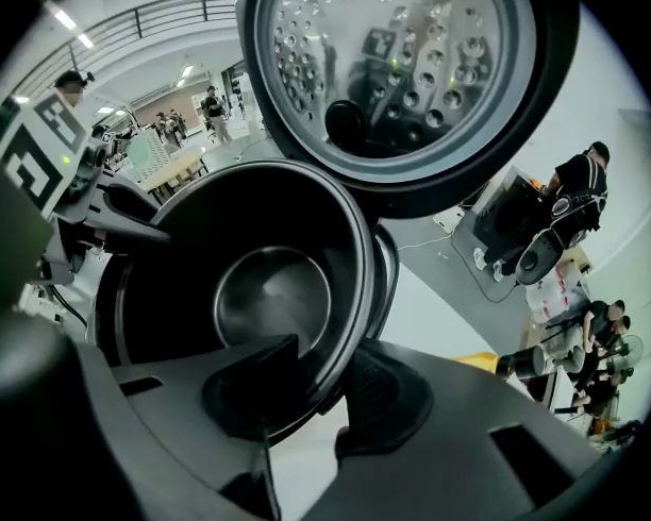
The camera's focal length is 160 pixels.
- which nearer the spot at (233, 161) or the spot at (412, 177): the spot at (412, 177)
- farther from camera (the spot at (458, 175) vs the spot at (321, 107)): the spot at (321, 107)
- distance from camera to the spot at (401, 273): 357 mm
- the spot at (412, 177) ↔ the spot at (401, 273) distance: 293 mm
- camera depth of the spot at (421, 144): 89 mm
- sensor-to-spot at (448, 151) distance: 76 mm
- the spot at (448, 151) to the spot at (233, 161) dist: 3188 mm
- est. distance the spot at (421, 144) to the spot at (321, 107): 101 mm
